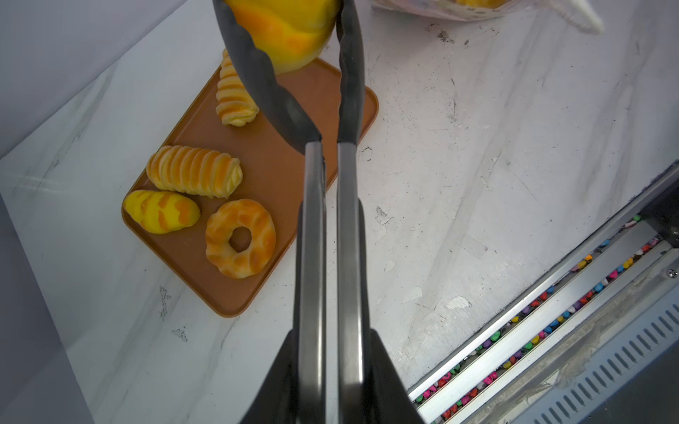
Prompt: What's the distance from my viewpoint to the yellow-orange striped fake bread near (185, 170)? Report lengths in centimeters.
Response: ~34.5 cm

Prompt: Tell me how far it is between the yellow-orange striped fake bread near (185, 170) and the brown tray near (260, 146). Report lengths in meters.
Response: ~0.112 m

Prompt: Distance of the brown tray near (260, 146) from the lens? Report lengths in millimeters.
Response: ~380 mm

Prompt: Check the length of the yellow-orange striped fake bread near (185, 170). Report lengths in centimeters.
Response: ~14.6 cm

